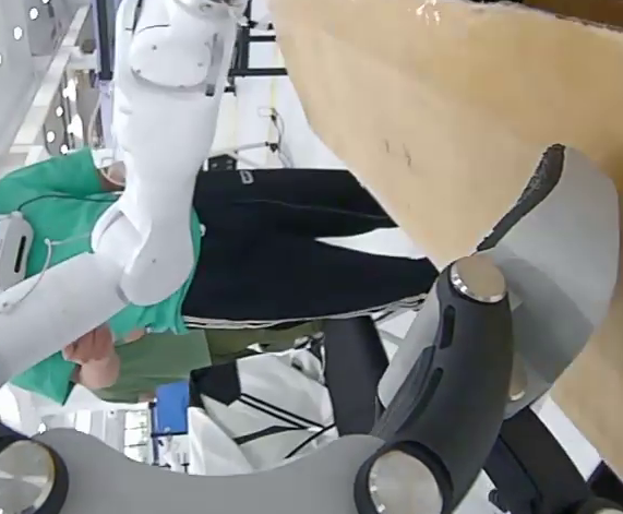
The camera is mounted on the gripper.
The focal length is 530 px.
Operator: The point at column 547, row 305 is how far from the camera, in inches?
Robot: 3.7
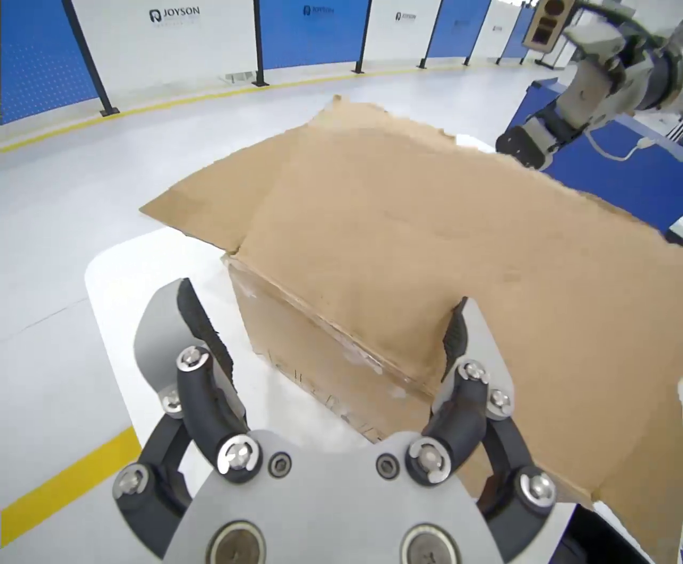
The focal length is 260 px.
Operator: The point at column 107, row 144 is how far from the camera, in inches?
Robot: 63.8
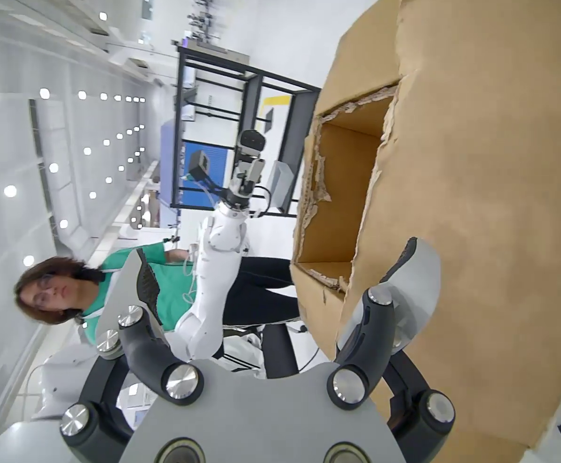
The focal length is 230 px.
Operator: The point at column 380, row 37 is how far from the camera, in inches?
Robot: 8.6
